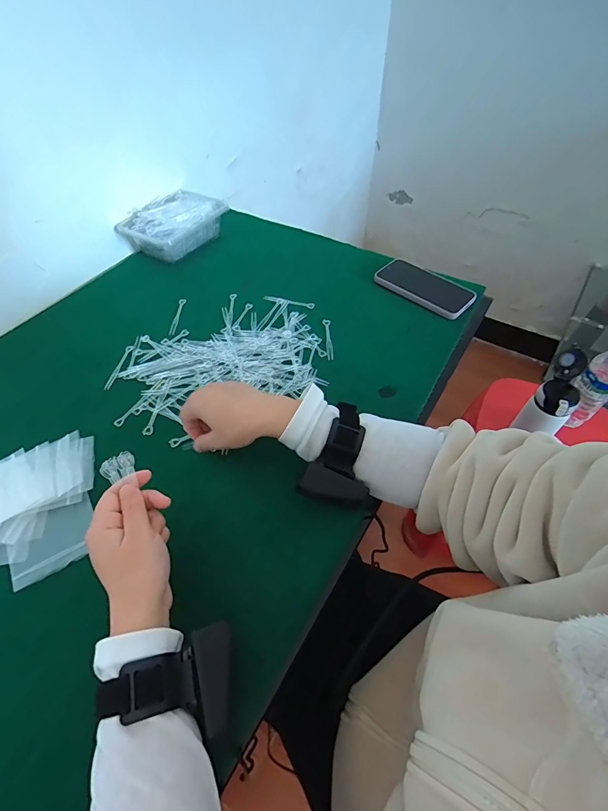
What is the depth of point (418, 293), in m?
0.631
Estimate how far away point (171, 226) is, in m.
0.690
